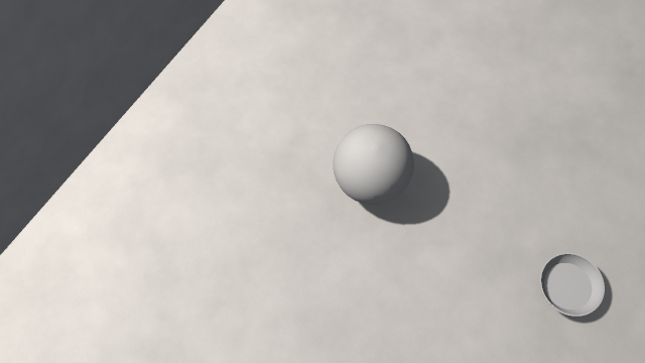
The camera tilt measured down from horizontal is 69°.
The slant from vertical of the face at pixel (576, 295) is 90°.
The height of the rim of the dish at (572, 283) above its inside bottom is 0.3 inches.
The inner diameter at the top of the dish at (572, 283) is 1.9 inches.
